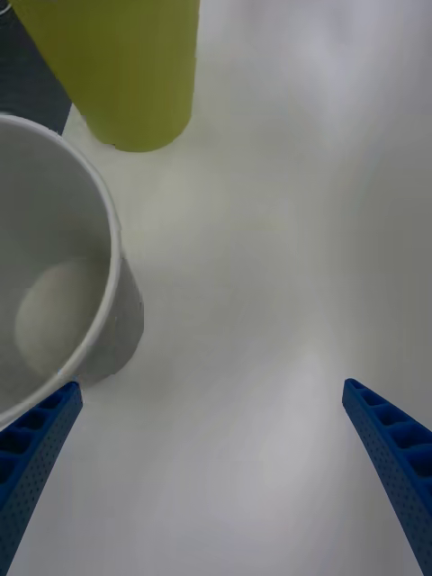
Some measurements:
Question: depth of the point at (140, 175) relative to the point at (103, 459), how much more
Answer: Roughly 3.8 inches

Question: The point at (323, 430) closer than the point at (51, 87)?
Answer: Yes

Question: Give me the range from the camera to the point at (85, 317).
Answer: Roughly 16.9 inches

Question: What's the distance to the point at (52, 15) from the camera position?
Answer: Roughly 11.1 inches

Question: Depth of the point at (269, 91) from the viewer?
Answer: Roughly 20.8 inches

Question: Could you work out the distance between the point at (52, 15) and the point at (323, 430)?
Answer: Roughly 18.7 inches

